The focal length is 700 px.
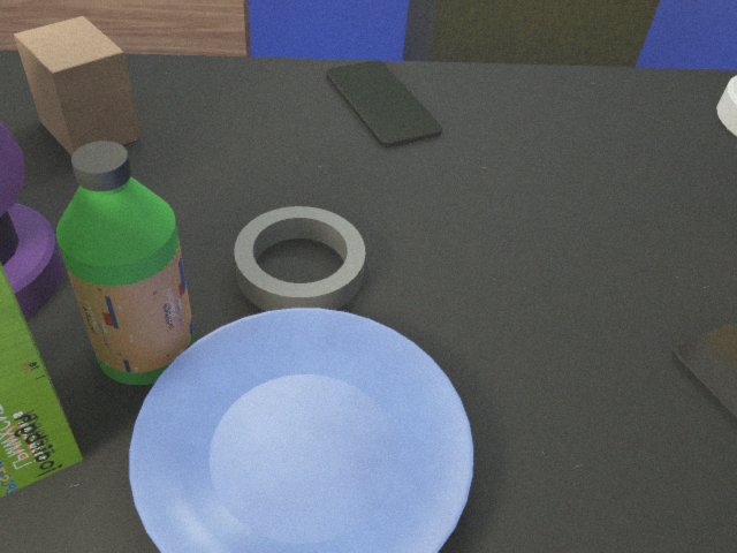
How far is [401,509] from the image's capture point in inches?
17.07

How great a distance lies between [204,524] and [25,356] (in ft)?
0.467

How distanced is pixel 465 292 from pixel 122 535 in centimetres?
31.1

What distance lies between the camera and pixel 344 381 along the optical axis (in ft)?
1.647

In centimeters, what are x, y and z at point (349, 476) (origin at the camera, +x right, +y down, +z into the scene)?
(-1.2, 12.9, 45.1)

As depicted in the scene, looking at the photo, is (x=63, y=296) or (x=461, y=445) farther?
(x=63, y=296)

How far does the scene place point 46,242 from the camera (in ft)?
1.747

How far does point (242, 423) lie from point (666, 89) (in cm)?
65.1

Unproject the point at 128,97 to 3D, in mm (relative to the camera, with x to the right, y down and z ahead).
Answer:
(-223, -166, 651)

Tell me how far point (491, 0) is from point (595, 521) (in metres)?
1.674

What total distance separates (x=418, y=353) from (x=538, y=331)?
113mm

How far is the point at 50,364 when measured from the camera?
0.498 metres

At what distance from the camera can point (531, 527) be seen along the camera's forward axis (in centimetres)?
44.1

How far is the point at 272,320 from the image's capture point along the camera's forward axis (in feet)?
1.686

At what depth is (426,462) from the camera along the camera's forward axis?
455mm

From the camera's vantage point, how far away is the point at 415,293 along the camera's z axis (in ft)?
1.878

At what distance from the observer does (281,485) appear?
1.455ft

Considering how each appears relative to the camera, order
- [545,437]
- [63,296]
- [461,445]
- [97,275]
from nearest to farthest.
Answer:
1. [97,275]
2. [461,445]
3. [545,437]
4. [63,296]

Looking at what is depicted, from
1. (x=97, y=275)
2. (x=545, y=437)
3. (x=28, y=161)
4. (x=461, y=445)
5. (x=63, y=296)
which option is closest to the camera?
(x=97, y=275)

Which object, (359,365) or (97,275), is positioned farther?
(359,365)

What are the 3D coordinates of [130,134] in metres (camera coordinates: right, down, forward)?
(-0.230, -0.137, 0.677)

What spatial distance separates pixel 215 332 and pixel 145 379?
0.058 metres

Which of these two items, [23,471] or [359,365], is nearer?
[23,471]
